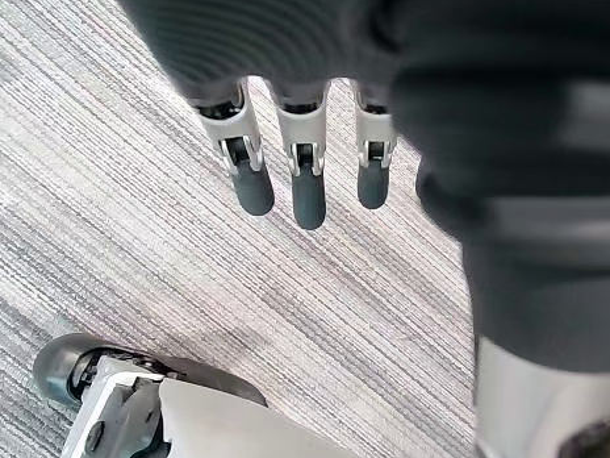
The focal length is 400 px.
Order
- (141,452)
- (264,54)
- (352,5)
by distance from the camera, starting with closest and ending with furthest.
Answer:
(352,5) → (264,54) → (141,452)

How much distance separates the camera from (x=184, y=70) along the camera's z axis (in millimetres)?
90

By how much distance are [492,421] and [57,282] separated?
0.458m

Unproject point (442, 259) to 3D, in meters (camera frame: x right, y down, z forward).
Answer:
(0.193, 0.044, 0.541)

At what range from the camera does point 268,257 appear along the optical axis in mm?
481

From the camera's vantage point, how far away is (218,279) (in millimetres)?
458

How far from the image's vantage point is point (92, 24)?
1.693 ft

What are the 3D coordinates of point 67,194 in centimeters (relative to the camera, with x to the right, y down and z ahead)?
(-25.2, -3.5, 45.2)

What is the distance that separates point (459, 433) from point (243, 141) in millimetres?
479

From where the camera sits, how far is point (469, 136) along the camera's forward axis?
0.048 metres

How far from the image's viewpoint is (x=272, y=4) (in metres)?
0.067

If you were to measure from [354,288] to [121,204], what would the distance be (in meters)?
0.284

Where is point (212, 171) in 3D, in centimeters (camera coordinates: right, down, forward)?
(-11.1, -6.7, 50.0)

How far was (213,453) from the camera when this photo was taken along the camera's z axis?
0.100 meters

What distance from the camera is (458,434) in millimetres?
459

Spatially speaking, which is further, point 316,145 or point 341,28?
point 316,145

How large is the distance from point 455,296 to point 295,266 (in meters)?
0.229

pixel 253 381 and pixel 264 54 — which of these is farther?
pixel 253 381

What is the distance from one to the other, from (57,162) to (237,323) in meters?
0.257

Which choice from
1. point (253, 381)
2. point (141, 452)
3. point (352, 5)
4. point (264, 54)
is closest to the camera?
point (352, 5)

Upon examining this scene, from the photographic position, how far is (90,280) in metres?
0.429

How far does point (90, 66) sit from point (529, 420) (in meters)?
0.564

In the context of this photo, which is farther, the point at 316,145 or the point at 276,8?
the point at 316,145
